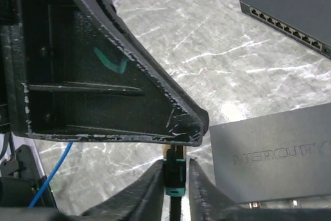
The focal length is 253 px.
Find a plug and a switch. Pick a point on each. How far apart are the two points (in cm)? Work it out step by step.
Plug: pixel (174, 175), depth ≈ 13.5 cm
Switch: pixel (289, 152), depth ≈ 28.3 cm
Gap in the image plane ≈ 12.3 cm
Depth gap = 28.3 - 13.5 = 14.8 cm
Total distance = √(gap in the image plane² + depth gap²) = √(12.3² + 14.8²) = 19.2 cm
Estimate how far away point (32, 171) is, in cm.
43.7
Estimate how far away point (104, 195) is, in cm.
38.3
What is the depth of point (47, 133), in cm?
11.7
